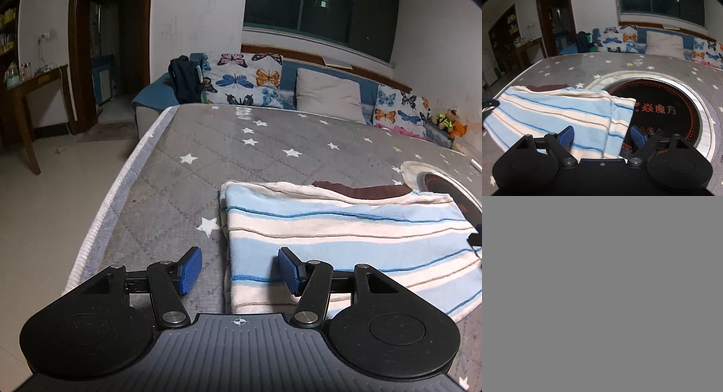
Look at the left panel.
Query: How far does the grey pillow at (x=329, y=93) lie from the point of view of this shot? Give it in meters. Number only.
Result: 1.545
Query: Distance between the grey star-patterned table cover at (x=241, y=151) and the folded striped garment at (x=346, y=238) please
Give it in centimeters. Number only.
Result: 19.8
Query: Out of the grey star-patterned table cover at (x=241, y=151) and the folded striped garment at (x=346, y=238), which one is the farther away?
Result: grey star-patterned table cover
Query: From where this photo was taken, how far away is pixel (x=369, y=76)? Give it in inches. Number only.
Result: 69.7
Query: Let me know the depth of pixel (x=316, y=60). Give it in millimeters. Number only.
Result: 1697
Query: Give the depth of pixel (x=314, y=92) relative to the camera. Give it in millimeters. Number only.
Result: 1551
